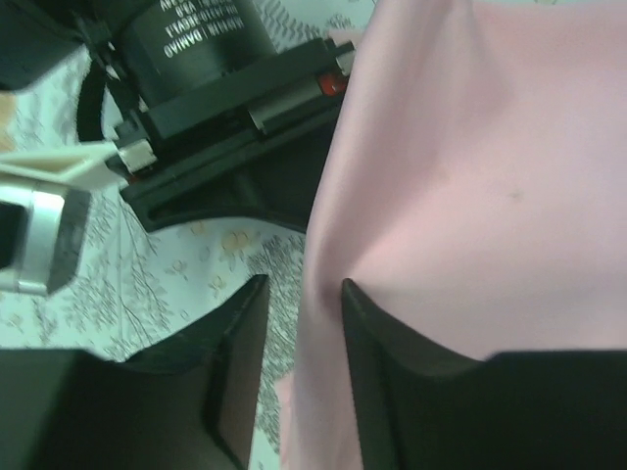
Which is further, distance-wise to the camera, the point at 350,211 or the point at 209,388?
the point at 350,211

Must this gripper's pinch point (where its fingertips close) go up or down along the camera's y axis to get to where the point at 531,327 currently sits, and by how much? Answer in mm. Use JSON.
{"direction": "down", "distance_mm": 23}

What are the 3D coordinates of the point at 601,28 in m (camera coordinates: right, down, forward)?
(0.126, -0.090, 0.163)

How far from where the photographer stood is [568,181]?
0.17m

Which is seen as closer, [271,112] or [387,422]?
[387,422]

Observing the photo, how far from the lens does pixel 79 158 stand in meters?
0.13

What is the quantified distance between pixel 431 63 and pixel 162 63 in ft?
0.35

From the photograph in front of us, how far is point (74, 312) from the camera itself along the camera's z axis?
251 millimetres

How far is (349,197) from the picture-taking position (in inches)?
6.08

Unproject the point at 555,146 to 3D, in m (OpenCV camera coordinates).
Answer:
(0.109, -0.040, 0.166)

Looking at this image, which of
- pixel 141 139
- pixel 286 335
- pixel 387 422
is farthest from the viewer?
pixel 286 335

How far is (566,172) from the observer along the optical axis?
0.543 feet

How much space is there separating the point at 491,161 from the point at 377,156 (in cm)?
5.5

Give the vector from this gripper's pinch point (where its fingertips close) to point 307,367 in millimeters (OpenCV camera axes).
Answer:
(2, 40, 24)

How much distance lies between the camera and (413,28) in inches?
5.83

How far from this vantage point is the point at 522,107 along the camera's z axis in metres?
0.17

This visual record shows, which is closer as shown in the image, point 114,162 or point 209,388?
point 209,388

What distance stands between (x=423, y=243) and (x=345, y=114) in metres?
0.07

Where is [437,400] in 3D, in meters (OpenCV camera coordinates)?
(0.016, 0.020, 0.046)

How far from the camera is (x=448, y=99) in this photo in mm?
168

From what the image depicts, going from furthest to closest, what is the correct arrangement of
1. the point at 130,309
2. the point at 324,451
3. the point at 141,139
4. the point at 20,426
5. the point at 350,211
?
the point at 130,309
the point at 324,451
the point at 350,211
the point at 141,139
the point at 20,426

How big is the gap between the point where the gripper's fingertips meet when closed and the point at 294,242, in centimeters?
6.7

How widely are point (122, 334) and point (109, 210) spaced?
80mm

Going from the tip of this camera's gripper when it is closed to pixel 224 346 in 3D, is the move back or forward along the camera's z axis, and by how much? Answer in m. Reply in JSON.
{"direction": "back", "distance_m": 0.068}

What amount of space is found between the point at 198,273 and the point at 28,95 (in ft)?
0.62

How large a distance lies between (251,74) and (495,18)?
0.387ft

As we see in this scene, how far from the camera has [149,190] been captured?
123mm
